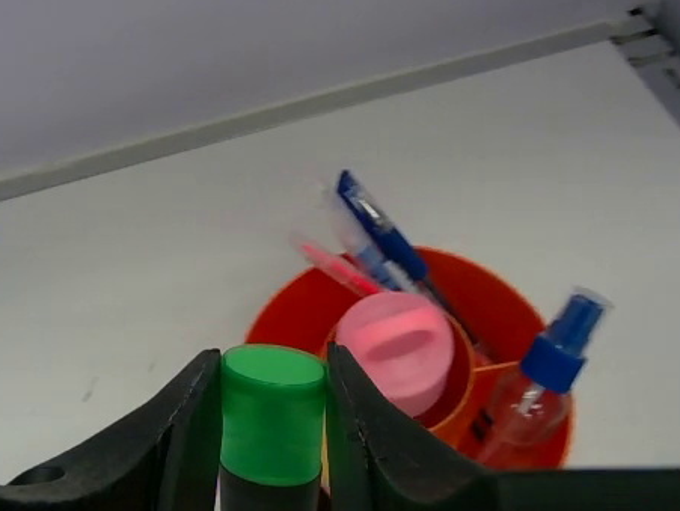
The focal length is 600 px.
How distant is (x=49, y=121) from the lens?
486 millimetres

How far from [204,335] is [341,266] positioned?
5.66 inches

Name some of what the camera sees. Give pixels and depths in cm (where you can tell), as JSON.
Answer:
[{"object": "pink knob", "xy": [395, 350], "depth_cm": 20.5}, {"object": "clear blue-capped bottle", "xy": [534, 380]}, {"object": "round orange cup", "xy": [281, 315], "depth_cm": 29.4}, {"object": "green cap", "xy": [273, 415], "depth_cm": 13.6}]

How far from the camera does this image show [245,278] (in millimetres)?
416

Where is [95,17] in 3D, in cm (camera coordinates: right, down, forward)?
(-17.9, -17.4, 43.0)

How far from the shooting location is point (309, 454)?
14.5 centimetres

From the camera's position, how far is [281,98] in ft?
1.744

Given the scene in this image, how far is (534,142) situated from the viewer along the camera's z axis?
46.8cm

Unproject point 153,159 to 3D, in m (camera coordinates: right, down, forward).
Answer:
(-0.157, -0.081, 0.495)

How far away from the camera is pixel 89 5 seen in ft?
1.384

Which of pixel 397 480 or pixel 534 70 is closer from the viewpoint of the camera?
pixel 397 480

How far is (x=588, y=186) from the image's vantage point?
441mm

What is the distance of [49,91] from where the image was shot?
1.524 feet

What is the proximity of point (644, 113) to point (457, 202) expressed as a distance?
0.549 ft

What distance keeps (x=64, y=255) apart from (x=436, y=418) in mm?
326

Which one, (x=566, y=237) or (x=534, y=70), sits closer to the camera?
(x=566, y=237)

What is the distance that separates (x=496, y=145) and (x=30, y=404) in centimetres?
38.2

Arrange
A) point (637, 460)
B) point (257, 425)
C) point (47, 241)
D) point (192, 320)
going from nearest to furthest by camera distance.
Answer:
point (257, 425)
point (637, 460)
point (192, 320)
point (47, 241)
